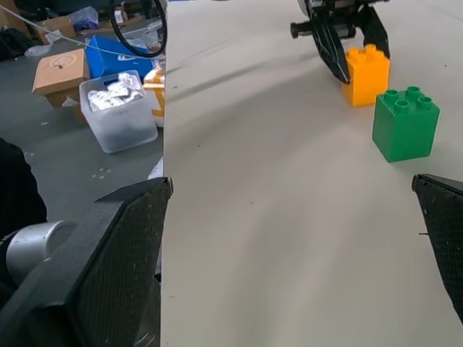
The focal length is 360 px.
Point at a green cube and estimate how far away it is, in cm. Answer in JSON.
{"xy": [407, 114], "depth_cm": 22.6}
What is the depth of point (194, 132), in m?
0.298
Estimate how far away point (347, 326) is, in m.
0.156
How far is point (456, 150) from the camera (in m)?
0.249
